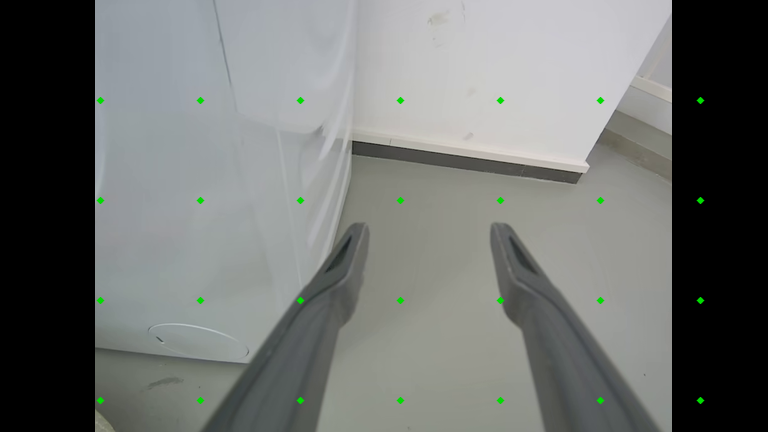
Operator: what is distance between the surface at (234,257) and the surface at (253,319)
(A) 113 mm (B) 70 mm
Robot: A
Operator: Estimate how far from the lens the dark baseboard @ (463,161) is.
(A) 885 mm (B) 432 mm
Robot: A
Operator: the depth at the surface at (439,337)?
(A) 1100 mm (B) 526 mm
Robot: B
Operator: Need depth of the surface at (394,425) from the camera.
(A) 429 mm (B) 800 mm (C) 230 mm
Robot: A
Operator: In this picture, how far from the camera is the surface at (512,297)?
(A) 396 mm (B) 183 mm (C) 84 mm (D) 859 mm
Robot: C
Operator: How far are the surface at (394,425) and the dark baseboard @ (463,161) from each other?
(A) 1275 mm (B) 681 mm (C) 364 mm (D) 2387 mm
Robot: B
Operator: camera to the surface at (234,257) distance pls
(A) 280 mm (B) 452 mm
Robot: A
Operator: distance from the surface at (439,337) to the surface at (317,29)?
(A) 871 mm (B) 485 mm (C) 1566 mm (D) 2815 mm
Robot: B
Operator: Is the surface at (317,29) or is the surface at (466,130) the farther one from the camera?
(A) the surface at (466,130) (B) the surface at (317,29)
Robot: A
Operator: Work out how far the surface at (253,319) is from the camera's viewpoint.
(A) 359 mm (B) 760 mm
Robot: A
